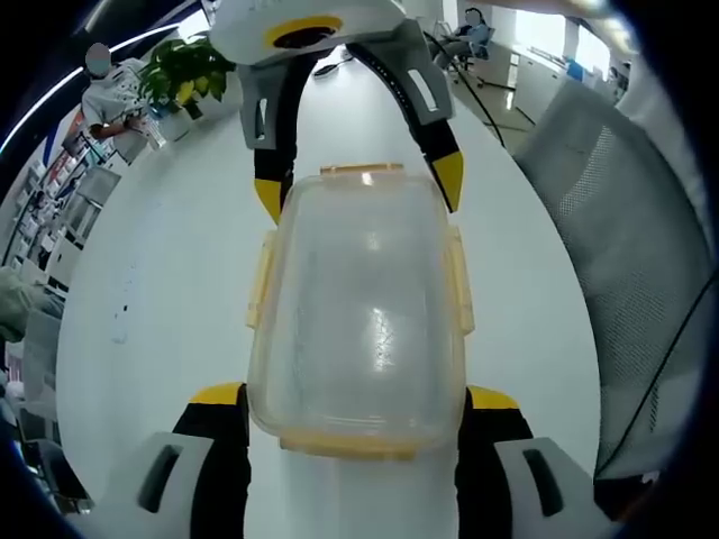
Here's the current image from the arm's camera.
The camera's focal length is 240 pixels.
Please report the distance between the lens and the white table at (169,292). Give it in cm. around 23.1 cm
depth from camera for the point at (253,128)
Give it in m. around 0.118 m
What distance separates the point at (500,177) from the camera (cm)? around 24.0 cm
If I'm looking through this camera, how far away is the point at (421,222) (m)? around 0.151 m
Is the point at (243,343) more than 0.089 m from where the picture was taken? yes
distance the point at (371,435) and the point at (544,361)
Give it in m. around 0.162 m
